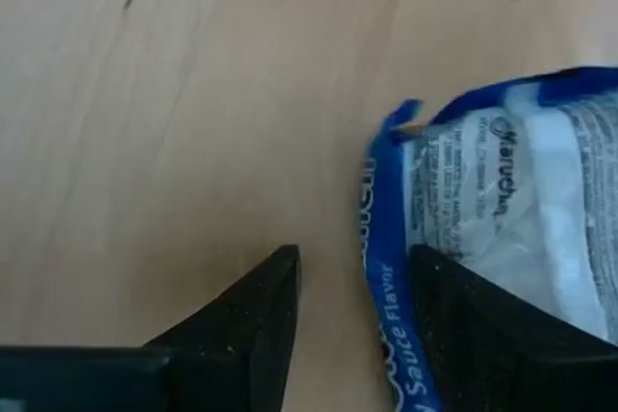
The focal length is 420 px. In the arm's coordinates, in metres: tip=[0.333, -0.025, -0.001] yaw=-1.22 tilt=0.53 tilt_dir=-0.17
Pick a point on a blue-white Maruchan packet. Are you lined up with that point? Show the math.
Blue-white Maruchan packet: at (543, 196)
Going straight down, the gripper lands at: (340, 259)
Gap right in the image ≈ 0.034 m
Gap up in the image ≈ 0.014 m
Image right, in the arm's axes = (cos(yaw), sin(yaw)) = (cos(-1.22), sin(-1.22)) = (0.344, -0.939)
Image up, in the arm's axes = (-sin(yaw), cos(yaw)) = (0.939, 0.344)
Move = gap right × image right + gap up × image up = 0.034 × (0.344, -0.939) + 0.014 × (0.939, 0.344) = (0.025, -0.027) m
New position = tip + move = (0.333, -0.025) + (0.025, -0.027) = (0.358, -0.052) m
Distance to move = √(0.025² + (-0.027)²) = 0.037 m
Lined up (within 0.02 m)? 0.037 ≥ 0.02, so no
